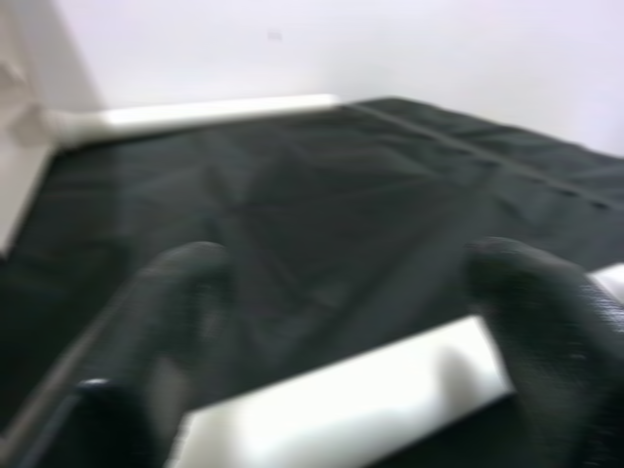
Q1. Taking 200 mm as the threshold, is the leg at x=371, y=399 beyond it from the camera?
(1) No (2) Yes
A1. 1

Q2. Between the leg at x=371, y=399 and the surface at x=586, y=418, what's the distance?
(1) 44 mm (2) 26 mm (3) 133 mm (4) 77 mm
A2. 4

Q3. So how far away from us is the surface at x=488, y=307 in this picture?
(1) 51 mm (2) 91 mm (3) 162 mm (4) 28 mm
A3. 2

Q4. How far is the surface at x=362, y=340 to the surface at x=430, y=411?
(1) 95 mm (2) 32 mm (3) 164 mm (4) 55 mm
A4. 4

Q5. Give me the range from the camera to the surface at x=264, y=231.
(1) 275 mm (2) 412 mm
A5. 1

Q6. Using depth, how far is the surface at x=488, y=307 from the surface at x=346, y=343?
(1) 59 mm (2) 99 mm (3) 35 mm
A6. 2

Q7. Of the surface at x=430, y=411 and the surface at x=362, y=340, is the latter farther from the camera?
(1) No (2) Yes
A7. 2

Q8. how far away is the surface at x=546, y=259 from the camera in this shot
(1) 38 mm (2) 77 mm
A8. 2

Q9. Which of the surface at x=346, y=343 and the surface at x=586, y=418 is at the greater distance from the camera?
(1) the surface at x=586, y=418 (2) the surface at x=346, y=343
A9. 2

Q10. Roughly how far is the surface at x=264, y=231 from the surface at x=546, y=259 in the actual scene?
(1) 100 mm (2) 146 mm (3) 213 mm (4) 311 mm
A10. 3

